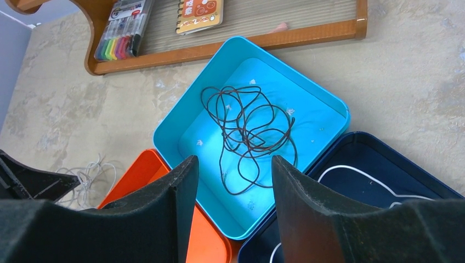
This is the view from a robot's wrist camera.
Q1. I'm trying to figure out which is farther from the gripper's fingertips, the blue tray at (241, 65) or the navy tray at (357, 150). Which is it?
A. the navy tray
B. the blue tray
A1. B.

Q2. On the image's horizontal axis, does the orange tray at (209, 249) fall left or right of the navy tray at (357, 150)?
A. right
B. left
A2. B.

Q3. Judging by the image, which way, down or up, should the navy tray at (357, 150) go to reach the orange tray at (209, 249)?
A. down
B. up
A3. A.

